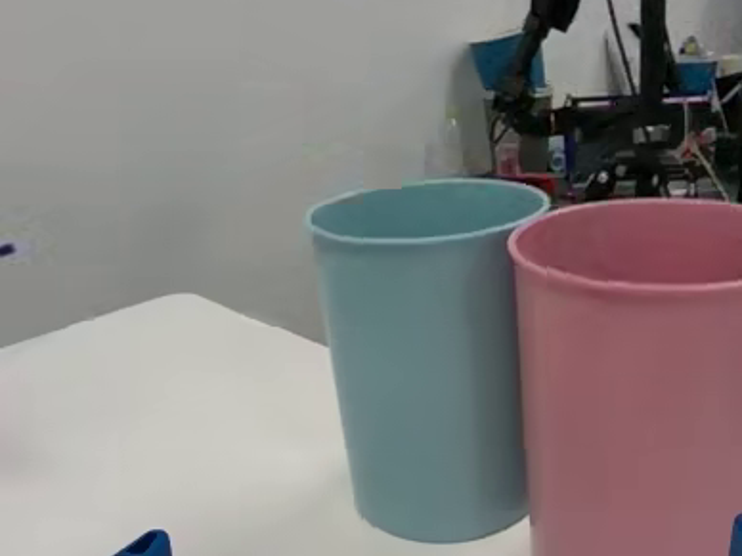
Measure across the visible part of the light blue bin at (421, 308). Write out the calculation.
Actual size ≈ 26.6 cm
Opposite edges: (428, 182), (428, 541)
Apparent size = 541 - 182 = 359 px
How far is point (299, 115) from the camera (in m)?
1.729
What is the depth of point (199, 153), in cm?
158.1
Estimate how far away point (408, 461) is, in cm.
50.2
